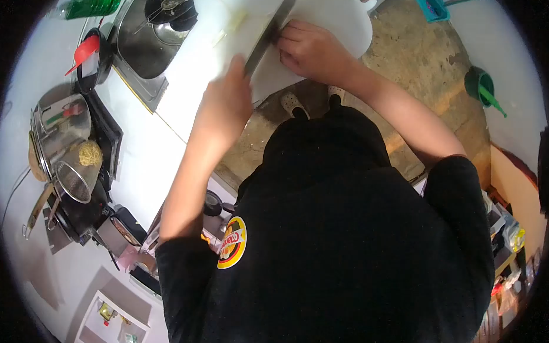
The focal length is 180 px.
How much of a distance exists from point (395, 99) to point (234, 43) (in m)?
0.26

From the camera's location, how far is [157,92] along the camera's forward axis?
12.47 inches

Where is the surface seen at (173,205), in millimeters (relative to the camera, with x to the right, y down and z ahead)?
(-146, 49, 233)

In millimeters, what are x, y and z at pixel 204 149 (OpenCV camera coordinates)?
(-86, -27, 212)

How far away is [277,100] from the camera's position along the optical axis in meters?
1.11

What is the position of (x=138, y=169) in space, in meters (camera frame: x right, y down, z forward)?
(-0.434, -0.007, 0.459)

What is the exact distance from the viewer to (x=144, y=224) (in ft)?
2.04

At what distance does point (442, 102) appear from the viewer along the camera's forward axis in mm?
771

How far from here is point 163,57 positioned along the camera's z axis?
17.36 inches

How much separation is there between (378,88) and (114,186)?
0.90 m

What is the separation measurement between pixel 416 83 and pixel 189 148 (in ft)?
4.51

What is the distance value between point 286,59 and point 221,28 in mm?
131

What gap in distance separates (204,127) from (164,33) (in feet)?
1.51

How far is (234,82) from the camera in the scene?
196 mm

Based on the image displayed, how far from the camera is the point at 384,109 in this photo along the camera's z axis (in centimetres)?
20.0

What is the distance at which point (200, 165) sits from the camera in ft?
0.71

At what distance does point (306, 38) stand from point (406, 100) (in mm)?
154

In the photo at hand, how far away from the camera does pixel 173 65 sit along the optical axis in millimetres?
271
